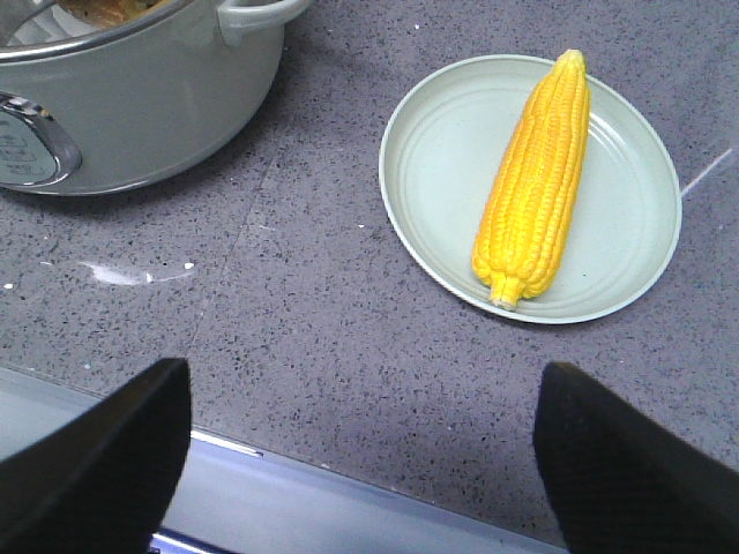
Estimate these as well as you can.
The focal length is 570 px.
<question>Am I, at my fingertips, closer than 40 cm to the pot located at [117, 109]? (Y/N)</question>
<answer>Y</answer>
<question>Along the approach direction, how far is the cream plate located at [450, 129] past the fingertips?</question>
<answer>Around 30.2 cm forward.</answer>
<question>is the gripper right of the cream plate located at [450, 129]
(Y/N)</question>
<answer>N</answer>
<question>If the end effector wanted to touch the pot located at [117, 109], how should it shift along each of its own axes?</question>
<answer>It's 11.9 cm left, 3.9 cm up and 18.6 cm forward.</answer>
